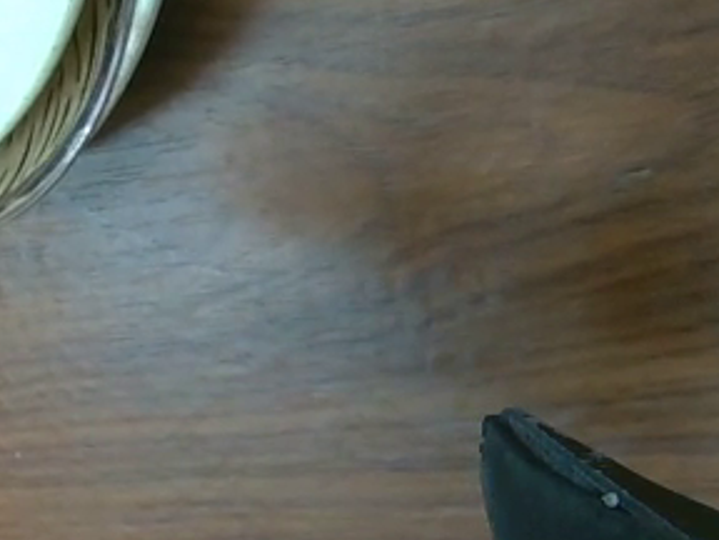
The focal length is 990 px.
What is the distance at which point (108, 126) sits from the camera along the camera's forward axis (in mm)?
188

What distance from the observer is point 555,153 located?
0.550 feet

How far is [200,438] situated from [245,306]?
0.034m

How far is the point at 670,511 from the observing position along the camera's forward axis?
105 mm

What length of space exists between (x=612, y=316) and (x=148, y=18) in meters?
0.092

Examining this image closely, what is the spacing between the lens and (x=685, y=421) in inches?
7.01

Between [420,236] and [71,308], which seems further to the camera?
[71,308]

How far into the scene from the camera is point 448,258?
179 millimetres

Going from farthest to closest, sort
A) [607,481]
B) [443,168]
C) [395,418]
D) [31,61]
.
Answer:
1. [395,418]
2. [443,168]
3. [31,61]
4. [607,481]

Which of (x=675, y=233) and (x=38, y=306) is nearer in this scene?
(x=675, y=233)

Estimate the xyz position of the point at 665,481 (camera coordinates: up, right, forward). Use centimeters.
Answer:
(-3.8, 5.4, 18.3)

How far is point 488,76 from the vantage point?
0.545ft

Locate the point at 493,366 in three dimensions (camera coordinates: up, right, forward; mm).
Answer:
(-18, 24, 184)

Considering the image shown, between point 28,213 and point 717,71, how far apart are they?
0.429 feet

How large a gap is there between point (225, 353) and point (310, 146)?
4.8cm

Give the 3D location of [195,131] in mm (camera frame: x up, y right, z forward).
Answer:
(26, -31, 183)

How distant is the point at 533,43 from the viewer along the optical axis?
0.533ft

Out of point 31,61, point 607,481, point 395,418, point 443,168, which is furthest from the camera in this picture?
point 395,418

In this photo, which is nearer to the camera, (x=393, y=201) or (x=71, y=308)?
(x=393, y=201)

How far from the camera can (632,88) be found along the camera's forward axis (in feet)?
0.528

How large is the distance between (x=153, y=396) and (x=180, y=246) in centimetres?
3.6

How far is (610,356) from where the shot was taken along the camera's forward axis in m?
0.177
